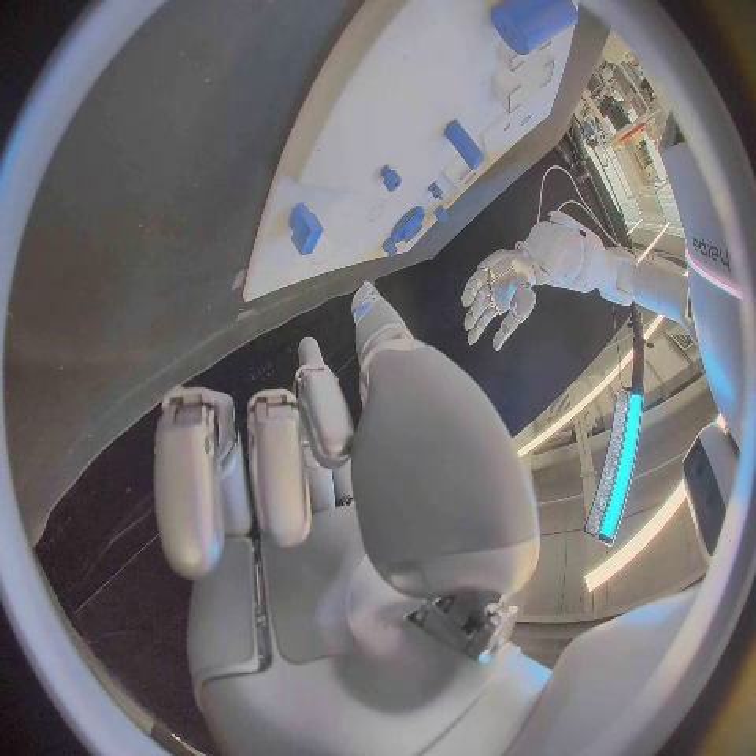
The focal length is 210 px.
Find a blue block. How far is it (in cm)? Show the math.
Pixel: (306, 229)
Endpoints: (306, 207), (306, 254)
Size in pixels = 254 - 207 = 47 px
Actual size ≈ 3.0 cm
Depth = focal length * actual size / size in pixels = 210 * 3.0 / 47 = 13.4 cm
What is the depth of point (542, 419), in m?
2.854
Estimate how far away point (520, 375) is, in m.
1.171
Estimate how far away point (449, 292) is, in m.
1.175
